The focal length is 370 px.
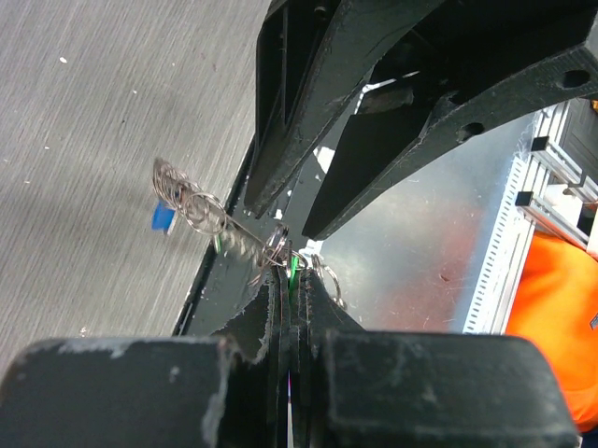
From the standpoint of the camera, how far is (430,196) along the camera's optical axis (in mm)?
569

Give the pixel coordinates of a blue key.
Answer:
(163, 217)

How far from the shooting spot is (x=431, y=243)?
578 millimetres

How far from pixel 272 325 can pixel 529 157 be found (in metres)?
0.774

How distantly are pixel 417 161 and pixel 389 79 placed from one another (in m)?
0.043

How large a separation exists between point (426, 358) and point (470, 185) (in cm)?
65.0

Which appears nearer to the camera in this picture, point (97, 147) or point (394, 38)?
point (394, 38)

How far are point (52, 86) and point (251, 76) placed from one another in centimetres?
19.5

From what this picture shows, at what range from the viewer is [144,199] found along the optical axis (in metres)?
0.369

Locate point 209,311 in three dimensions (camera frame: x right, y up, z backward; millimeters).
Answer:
(-101, -96, -411)

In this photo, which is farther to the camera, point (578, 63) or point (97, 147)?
point (97, 147)

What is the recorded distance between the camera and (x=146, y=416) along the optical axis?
2.9 centimetres

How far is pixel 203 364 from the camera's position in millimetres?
32

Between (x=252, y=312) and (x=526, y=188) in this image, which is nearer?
(x=252, y=312)

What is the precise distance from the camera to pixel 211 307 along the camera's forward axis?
1.350 feet

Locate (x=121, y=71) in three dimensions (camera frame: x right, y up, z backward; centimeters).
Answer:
(-17.2, 14.9, -35.0)

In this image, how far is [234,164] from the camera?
414mm

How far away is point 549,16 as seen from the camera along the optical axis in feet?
0.327
